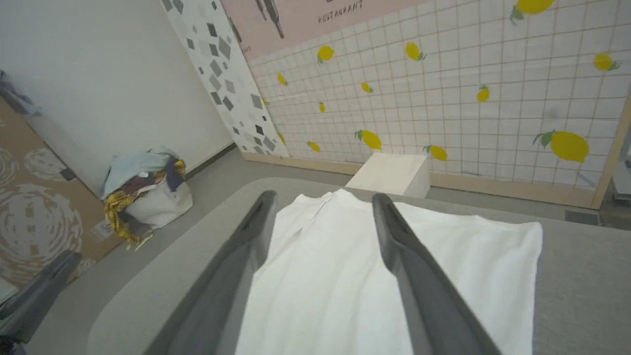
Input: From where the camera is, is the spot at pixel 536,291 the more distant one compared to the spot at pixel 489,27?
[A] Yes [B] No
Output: B
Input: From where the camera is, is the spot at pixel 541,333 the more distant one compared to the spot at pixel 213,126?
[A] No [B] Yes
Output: A
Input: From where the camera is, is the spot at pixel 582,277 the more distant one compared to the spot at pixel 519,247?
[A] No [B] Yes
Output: A
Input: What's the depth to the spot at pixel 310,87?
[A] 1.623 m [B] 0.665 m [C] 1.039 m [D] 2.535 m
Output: C
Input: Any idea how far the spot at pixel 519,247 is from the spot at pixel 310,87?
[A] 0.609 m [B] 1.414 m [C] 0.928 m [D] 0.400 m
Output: C
